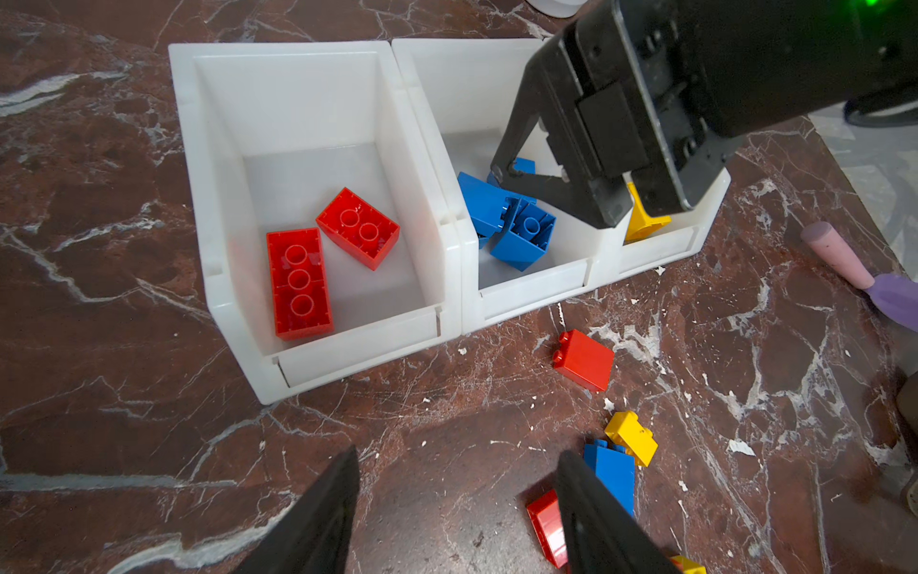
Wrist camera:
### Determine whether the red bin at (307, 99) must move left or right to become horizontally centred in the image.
right

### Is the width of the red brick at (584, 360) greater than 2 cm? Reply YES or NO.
YES

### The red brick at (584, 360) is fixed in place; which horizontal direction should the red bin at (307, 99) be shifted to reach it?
right

